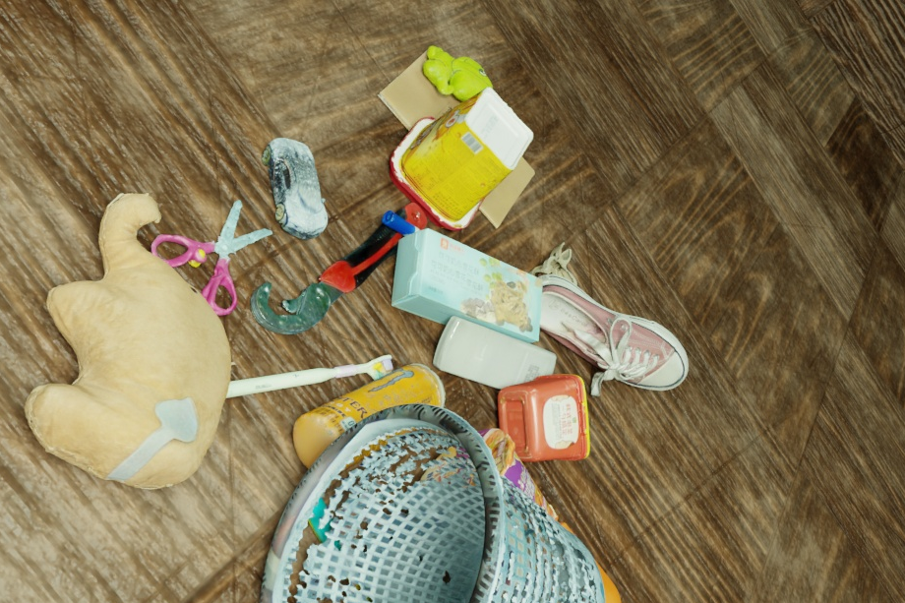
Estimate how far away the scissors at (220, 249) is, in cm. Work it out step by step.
Edges: (157, 235), (234, 309)
True size parallel to the image plane ≈ 9.3 cm
Apparent size = √((234 − 157)² + (309 − 235)²) = 107 px
Focal length ≈ 900 px
Depth = focal length × true size ÷ apparent size = 900 × 9.3 ÷ 107 = 78.2 cm
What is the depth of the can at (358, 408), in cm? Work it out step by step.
Edges: (293, 446), (440, 379)
True size parallel to the image plane ≈ 14.3 cm
Apparent size = √((440 − 293)² + (446 − 379)²) = 162 px
Depth = focal length × true size ÷ apparent size = 900 × 14.3 ÷ 162 = 79.4 cm
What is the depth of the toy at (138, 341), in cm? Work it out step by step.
Edges: (133, 194), (135, 488)
True size parallel to the image plane ≈ 21.8 cm
Apparent size = √((135 − 133)² + (488 − 194)²) = 294 px
Depth = focal length × true size ÷ apparent size = 900 × 21.8 ÷ 294 = 66.7 cm
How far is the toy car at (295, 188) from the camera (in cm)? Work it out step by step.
Edges: (283, 137), (307, 239)
True size parallel to the image plane ≈ 10.1 cm
Apparent size = √((307 − 283)² + (239 − 137)²) = 105 px
Depth = focal length × true size ÷ apparent size = 900 × 10.1 ÷ 105 = 86.6 cm
